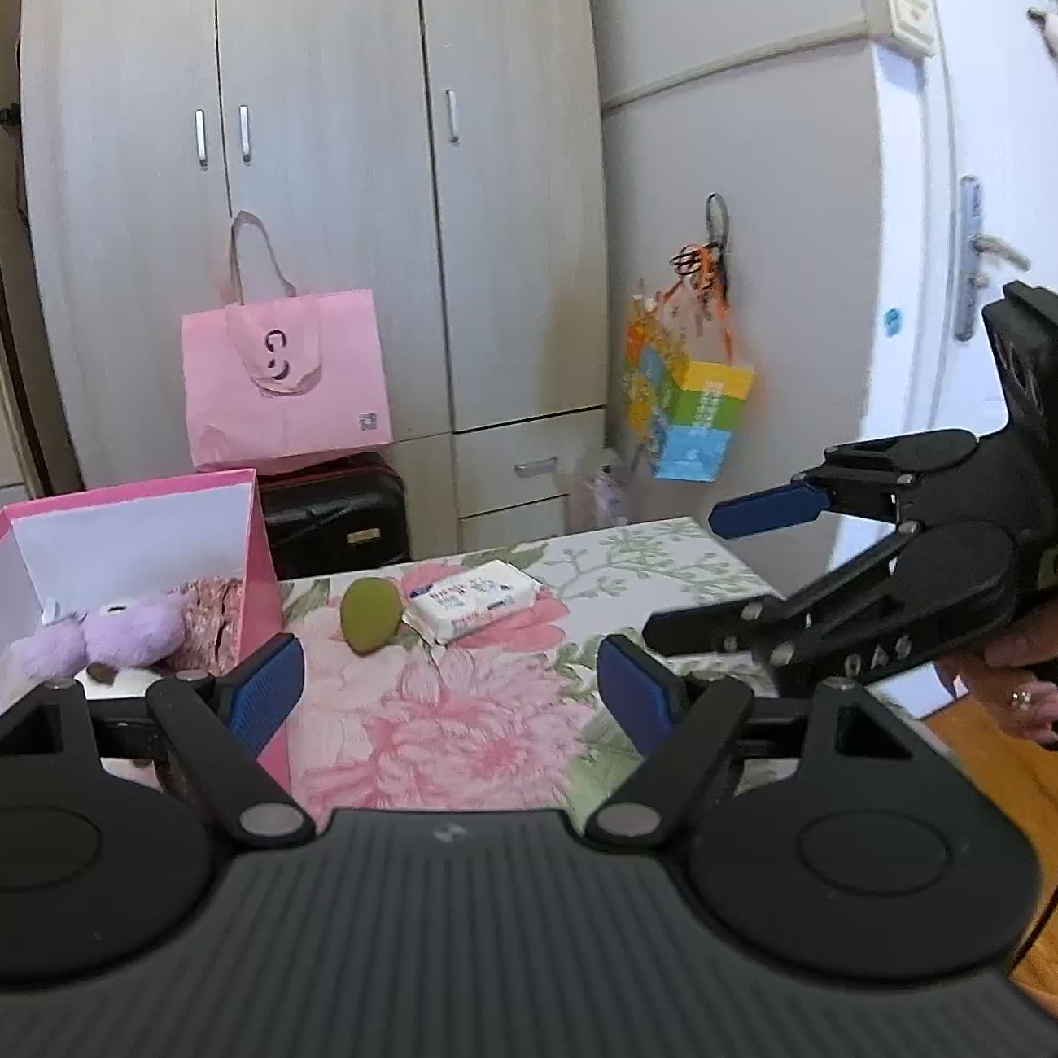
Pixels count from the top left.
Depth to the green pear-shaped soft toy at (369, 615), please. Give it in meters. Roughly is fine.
0.39

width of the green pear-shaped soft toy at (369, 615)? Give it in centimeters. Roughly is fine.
4

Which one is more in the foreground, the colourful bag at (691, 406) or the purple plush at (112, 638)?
purple plush

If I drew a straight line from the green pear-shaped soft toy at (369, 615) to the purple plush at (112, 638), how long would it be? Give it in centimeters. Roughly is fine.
17

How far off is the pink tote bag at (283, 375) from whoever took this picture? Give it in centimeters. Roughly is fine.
90

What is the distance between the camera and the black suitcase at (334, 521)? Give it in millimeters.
902

